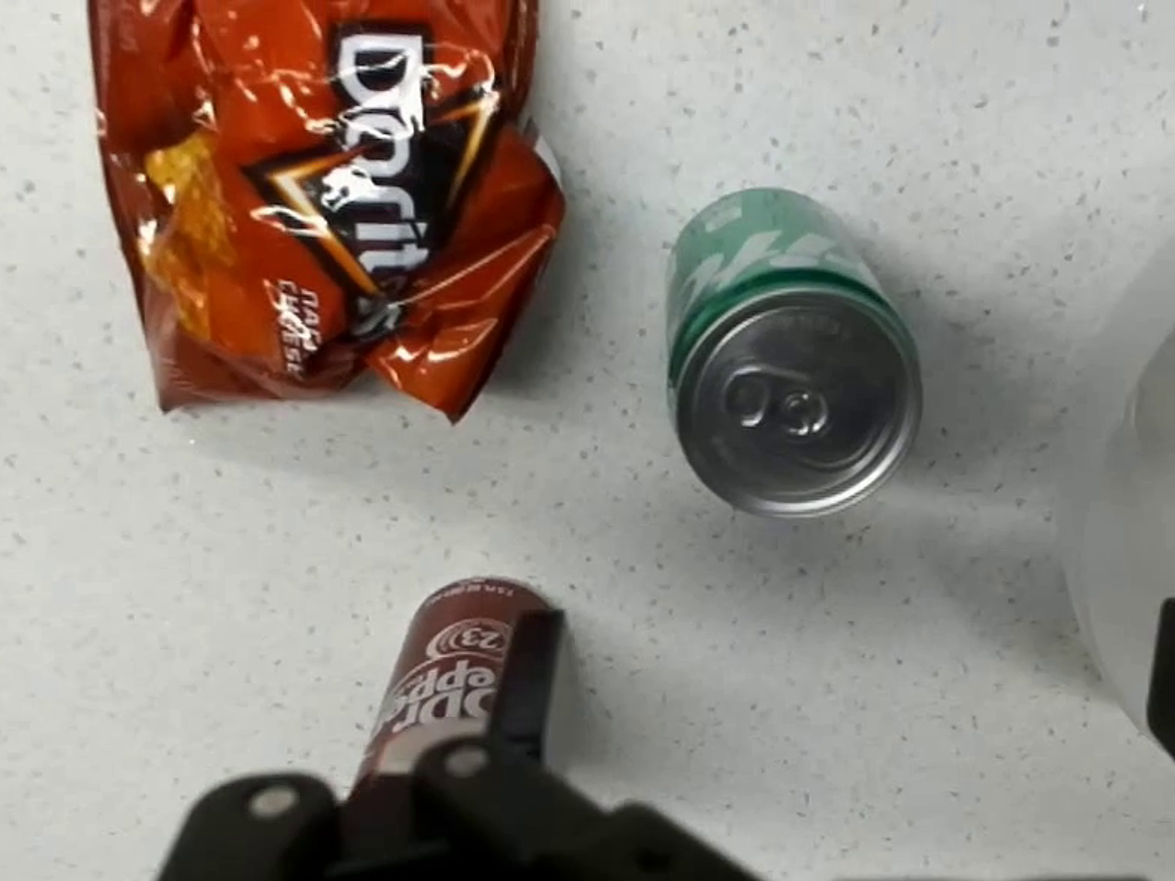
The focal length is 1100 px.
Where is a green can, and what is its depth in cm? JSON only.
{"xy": [789, 359], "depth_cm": 22.8}
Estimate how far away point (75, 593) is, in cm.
37.9
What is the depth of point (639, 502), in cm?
36.0
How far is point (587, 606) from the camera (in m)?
0.378
